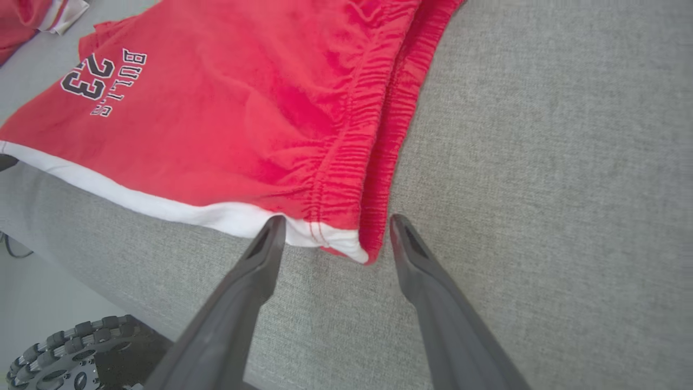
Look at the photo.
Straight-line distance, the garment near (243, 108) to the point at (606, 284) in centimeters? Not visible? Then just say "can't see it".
18.3
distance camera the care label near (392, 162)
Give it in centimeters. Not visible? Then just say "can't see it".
can't see it
